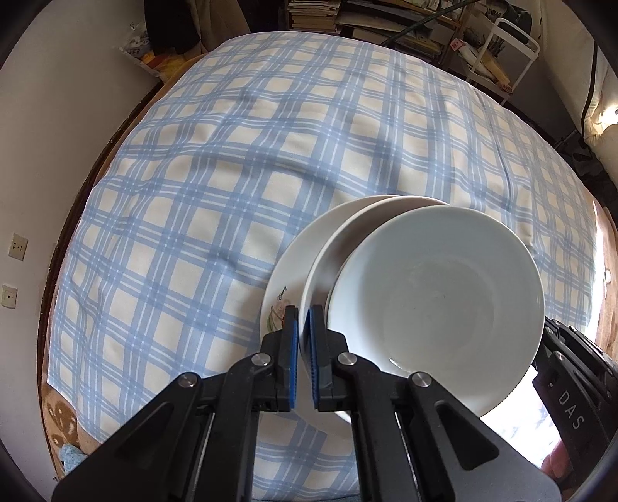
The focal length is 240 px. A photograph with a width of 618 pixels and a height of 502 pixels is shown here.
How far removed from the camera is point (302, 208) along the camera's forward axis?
19.9cm

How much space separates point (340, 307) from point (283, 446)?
0.14m

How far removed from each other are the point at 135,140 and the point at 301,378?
34.5 cm

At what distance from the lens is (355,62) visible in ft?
0.88

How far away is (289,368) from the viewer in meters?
0.07

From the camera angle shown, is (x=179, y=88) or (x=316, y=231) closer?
(x=316, y=231)

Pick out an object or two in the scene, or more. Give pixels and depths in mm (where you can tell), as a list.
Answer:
- blue checked tablecloth (232, 174): 205 mm
- white wire cart (502, 50)
- plain white plate (328, 247): 116 mm

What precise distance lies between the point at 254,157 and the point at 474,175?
23.9 centimetres

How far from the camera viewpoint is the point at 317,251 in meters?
0.15

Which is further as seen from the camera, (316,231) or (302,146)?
(302,146)

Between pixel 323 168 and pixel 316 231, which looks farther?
pixel 323 168

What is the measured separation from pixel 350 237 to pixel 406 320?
5.7cm

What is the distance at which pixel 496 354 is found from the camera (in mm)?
101

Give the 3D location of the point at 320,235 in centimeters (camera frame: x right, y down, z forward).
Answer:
(0.9, -1.0, 15.6)

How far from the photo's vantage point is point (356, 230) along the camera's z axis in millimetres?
120

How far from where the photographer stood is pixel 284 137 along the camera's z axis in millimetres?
212

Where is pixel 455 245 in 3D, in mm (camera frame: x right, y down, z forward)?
(81, -3, 111)

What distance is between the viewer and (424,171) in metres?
0.21
